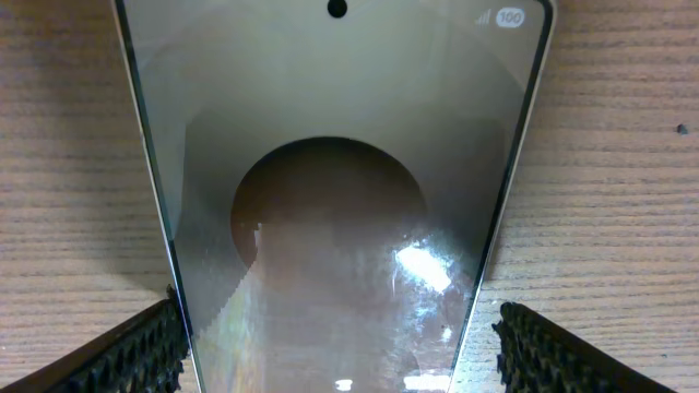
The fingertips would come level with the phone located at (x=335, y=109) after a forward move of 6 millimetres.
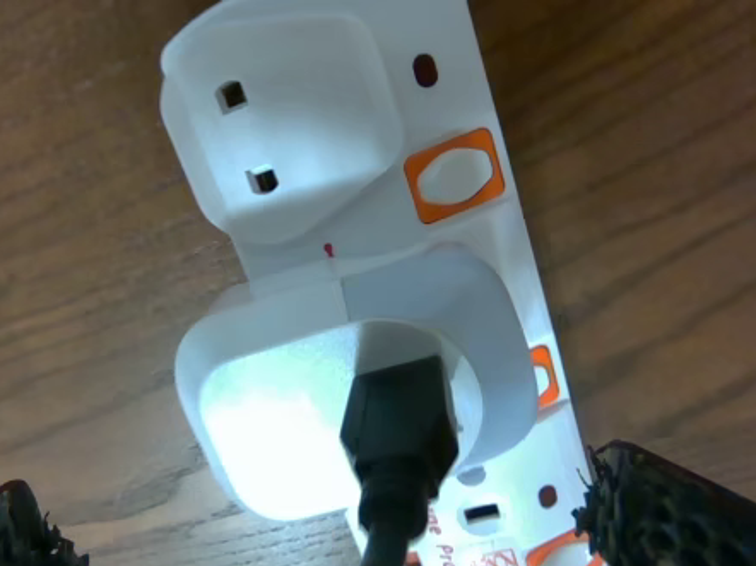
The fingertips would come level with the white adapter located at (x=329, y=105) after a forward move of 52 millimetres.
